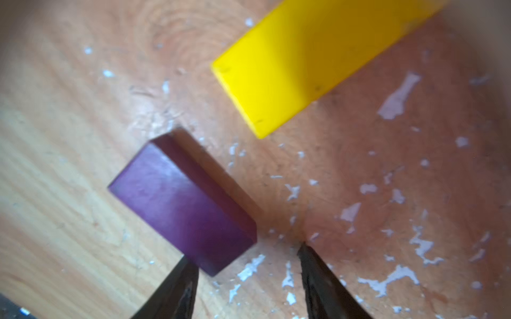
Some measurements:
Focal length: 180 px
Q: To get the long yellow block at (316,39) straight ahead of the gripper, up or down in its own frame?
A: Up
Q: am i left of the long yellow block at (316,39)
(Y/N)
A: Y
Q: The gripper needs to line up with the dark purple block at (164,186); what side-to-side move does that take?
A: Left: 3.4 cm
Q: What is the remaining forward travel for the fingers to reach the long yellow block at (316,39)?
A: 0.6 cm
